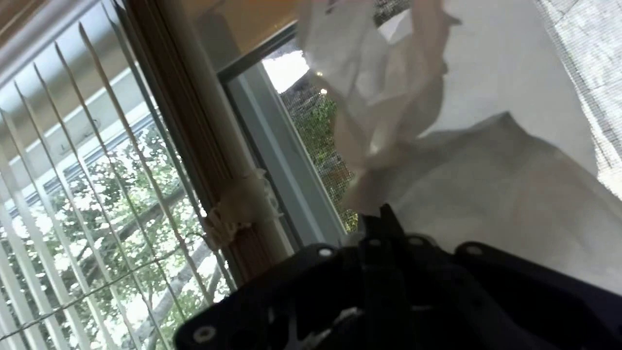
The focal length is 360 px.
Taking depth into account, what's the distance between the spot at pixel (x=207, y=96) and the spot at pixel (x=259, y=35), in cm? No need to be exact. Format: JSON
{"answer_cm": 5}
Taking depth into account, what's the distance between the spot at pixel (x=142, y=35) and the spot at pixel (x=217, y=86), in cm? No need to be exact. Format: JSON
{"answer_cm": 5}
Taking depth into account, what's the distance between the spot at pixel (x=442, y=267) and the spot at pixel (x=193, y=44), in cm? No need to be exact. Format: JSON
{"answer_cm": 16}
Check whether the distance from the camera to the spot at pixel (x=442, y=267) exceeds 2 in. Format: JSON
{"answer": true}
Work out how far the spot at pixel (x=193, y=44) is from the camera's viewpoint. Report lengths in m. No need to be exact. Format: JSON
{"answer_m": 0.19}
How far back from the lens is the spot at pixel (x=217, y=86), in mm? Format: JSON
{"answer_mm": 185}
